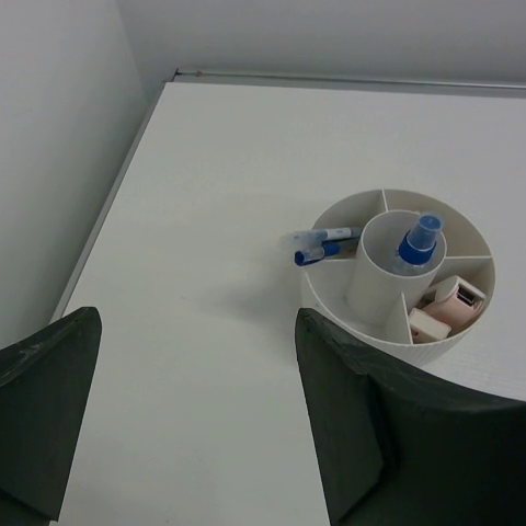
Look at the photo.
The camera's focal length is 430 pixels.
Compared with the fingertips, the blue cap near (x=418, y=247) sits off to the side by 15 centimeters to the right.
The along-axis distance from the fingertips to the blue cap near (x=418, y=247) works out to 12 centimeters.
